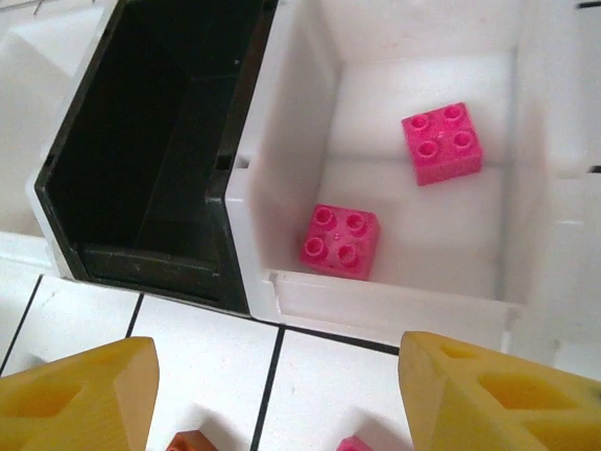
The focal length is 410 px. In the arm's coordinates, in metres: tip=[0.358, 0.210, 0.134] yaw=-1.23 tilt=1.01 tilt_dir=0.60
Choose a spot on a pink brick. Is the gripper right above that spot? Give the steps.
Pink brick: pixel (441, 138)
Where the gripper would land: (375, 392)
Offset right in the picture ≈ 0.053 m
Offset up in the picture ≈ 0.111 m
Picture right, in the arm's axes = (cos(yaw), sin(yaw)) = (cos(-1.23), sin(-1.23)) = (0.334, -0.942)
Picture up, in the arm's axes = (-sin(yaw), cos(yaw)) = (0.942, 0.334)
Move = offset right × picture right + offset up × picture up = 0.053 × (0.334, -0.942) + 0.111 × (0.942, 0.334) = (0.122, -0.013) m
New position = tip + move = (0.358, 0.210) + (0.122, -0.013) = (0.480, 0.197) m
Distance to move = √(0.122² + (-0.013)²) = 0.123 m
Lined up (within 0.02 m)? 0.123 ≥ 0.02, so no
